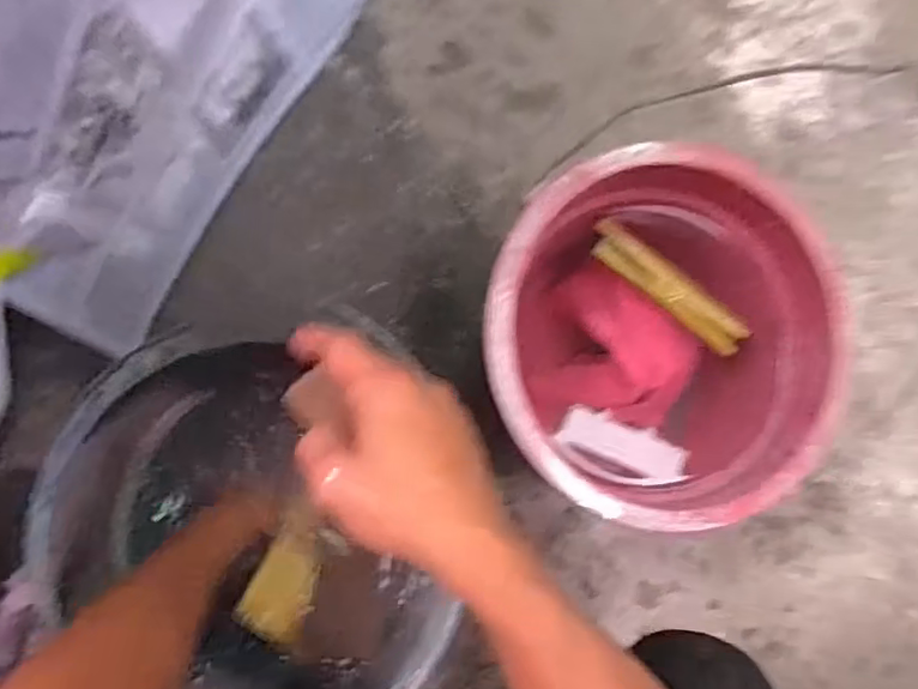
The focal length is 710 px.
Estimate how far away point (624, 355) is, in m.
0.584
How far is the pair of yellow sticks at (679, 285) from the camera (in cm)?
57.4
